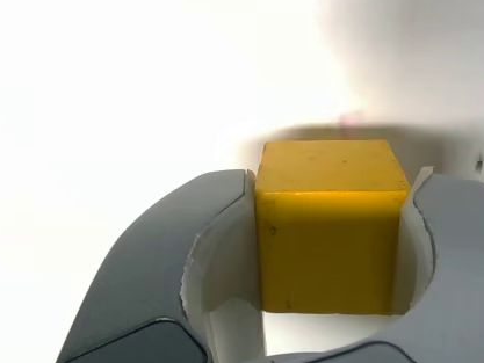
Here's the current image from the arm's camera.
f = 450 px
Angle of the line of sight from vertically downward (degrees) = 25 degrees
